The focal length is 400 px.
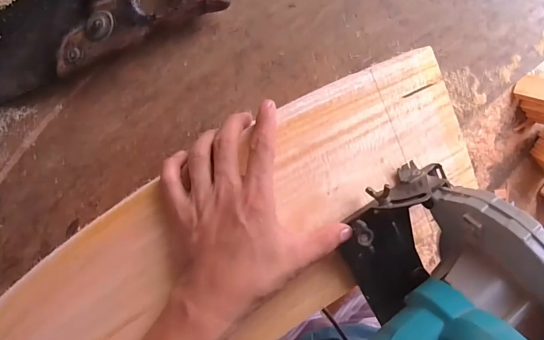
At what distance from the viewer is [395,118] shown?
35.6cm

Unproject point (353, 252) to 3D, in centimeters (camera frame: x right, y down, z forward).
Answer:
(7.4, 7.6, 35.7)

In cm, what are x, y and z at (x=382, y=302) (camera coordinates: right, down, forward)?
(10.8, 13.1, 36.9)

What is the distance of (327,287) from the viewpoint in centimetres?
35.7

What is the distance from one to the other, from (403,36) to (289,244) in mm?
258

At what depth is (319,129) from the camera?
339 millimetres

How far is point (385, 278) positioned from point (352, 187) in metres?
0.10

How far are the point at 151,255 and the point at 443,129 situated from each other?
11.62 inches

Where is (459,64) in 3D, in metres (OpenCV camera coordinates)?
(0.208, -0.131, 0.419)

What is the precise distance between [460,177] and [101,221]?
0.34 metres

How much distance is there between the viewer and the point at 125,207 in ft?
1.02

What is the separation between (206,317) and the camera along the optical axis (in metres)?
0.27

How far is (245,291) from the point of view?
0.921 feet

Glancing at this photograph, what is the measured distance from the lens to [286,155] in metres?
0.33

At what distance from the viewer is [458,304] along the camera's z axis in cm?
25.5

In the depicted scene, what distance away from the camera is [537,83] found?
1.46 meters
